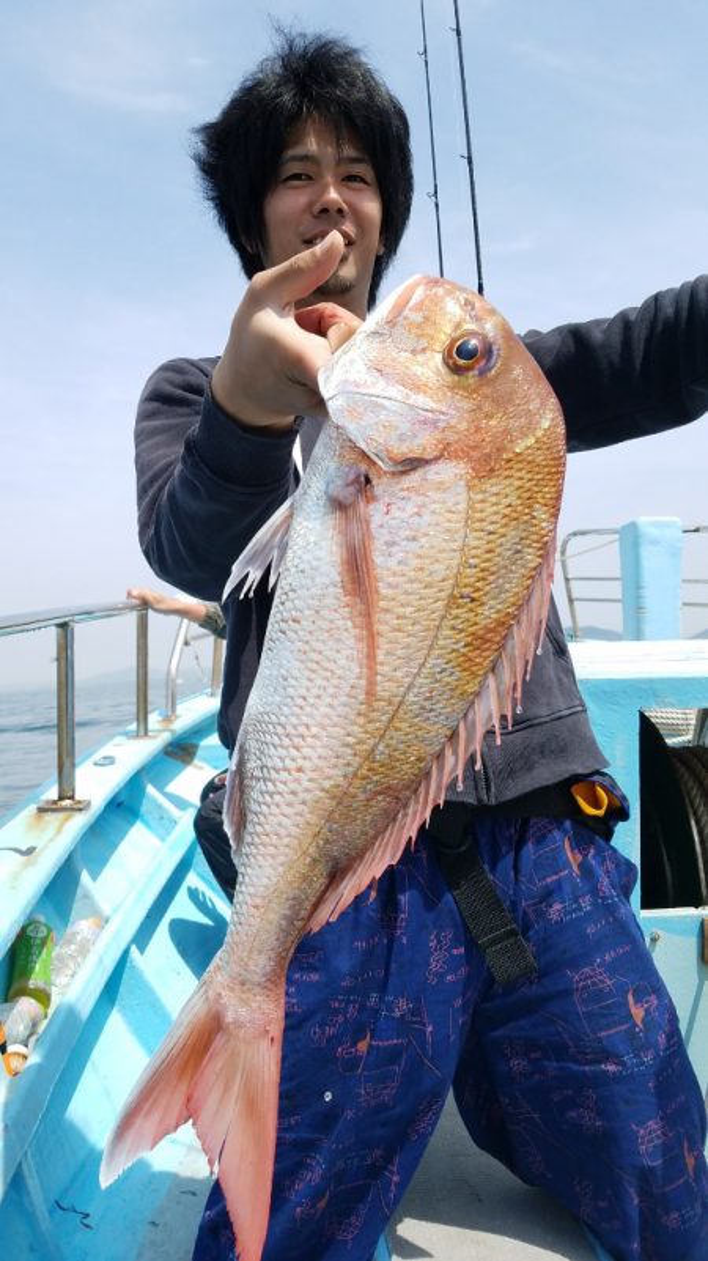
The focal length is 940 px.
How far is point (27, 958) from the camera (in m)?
2.459
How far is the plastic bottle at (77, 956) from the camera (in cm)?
272.9
